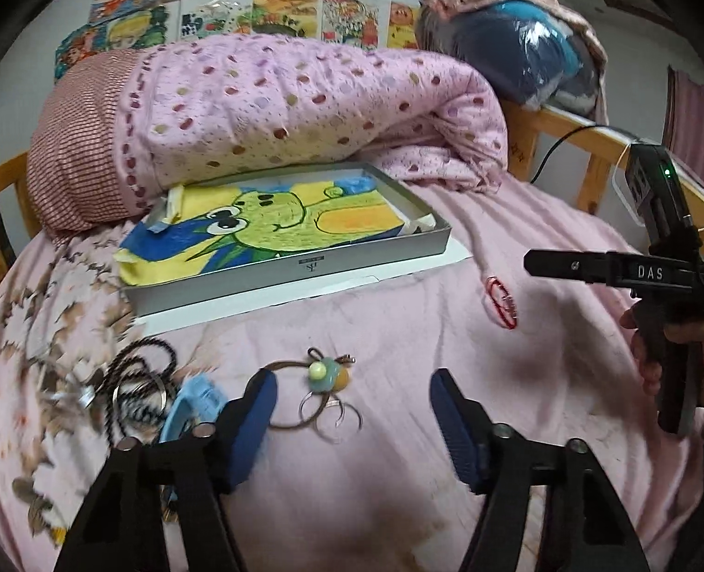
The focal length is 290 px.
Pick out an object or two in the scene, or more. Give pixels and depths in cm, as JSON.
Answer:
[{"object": "pink bed sheet", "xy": [396, 322], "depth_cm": 22.6}]

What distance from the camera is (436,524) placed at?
4.22 inches

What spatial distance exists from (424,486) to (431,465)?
0.015 metres

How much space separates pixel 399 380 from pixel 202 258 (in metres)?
0.243

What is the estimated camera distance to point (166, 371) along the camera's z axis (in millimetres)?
172

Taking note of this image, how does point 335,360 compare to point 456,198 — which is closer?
point 335,360

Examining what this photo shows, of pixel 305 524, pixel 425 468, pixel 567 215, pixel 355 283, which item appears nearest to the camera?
pixel 305 524

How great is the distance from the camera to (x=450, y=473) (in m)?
0.132

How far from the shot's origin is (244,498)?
11.3cm

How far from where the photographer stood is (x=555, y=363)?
190 mm

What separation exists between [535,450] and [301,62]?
511 mm

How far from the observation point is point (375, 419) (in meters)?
0.163

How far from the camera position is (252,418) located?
8.4cm

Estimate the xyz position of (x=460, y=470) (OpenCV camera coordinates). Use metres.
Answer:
(0.034, 0.057, 0.071)

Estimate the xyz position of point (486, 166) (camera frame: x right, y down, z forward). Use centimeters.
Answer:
(24.7, -22.4, 45.2)

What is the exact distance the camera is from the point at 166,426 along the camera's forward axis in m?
0.116

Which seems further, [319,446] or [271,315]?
[271,315]

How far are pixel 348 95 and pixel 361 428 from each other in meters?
0.406
